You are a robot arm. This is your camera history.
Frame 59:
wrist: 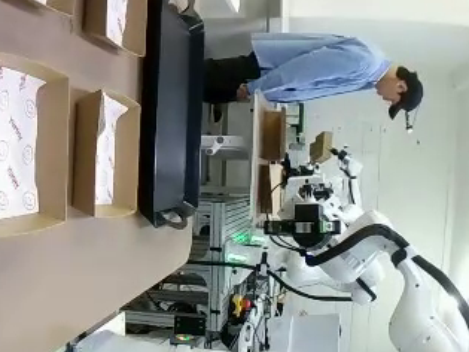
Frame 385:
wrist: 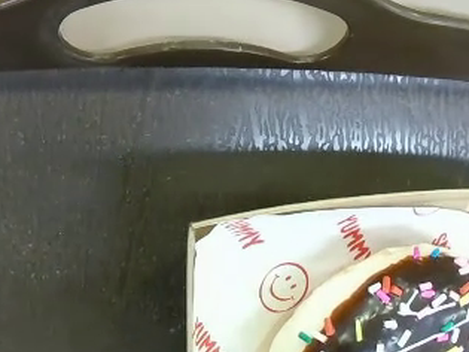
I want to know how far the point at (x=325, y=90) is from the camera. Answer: 178 millimeters
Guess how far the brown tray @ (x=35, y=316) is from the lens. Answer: 179 millimeters
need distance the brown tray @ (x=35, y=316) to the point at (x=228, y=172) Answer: 86 millimeters
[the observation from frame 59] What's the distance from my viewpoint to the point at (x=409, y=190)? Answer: 4832 millimeters
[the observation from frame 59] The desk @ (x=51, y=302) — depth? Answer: 532 millimeters
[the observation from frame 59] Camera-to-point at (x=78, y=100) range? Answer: 583 millimeters
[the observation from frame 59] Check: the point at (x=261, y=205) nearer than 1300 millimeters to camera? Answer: No
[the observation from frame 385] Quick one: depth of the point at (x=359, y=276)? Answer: 152 millimeters
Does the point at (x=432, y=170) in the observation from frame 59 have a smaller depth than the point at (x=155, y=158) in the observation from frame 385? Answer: No
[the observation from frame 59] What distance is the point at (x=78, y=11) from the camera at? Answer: 571 millimeters
